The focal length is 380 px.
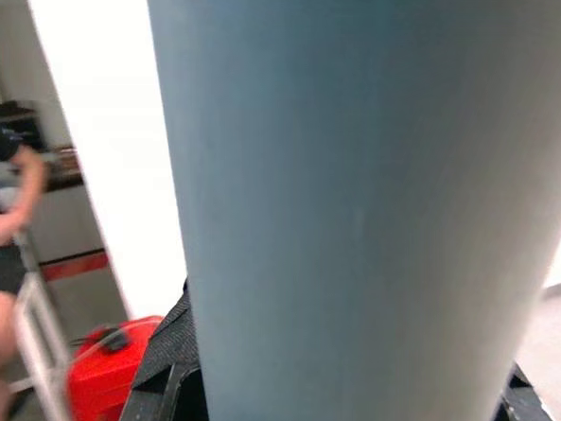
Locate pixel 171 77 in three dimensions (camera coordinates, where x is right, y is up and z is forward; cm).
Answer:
(-1.3, 1.5, 4.4)

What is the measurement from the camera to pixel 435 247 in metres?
0.04

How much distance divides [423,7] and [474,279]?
0.03 metres

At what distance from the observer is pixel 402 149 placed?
0.124ft

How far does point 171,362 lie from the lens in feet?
0.21

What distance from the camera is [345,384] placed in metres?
0.05

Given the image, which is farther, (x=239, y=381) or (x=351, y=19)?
(x=239, y=381)

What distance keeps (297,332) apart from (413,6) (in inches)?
1.46

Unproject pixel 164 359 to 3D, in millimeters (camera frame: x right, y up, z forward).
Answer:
(-20, -26, 66)

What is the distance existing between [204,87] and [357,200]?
0.80 inches

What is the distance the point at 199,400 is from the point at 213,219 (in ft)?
0.11

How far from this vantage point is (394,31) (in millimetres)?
35

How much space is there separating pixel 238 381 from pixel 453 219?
0.122 ft

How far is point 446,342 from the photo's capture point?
0.152 ft

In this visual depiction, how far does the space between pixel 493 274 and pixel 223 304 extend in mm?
33

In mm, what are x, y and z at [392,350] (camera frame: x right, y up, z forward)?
(13, -17, 46)

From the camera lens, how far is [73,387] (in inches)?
36.81

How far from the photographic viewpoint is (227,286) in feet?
0.16

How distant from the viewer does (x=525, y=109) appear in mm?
38
